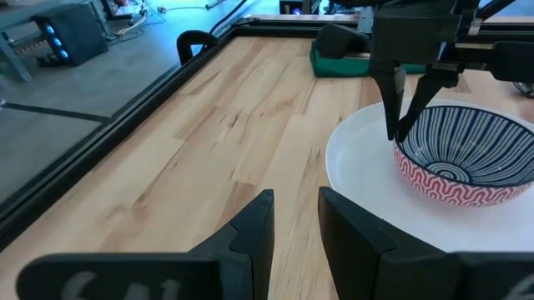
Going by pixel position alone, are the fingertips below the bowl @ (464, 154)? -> Yes.
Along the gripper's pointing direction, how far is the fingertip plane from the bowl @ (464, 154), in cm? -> That'd be 18 centimetres.
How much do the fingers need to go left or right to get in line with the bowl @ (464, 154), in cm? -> Looks like 20 centimetres right.
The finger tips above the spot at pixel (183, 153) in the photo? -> No.
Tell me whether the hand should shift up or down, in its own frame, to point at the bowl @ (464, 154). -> It's down in the gripper's frame.
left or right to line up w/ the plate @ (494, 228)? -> Right.
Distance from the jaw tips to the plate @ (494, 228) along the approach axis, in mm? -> Still 112 millimetres.
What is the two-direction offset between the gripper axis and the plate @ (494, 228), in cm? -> Shift 20 centimetres right and 9 centimetres down.
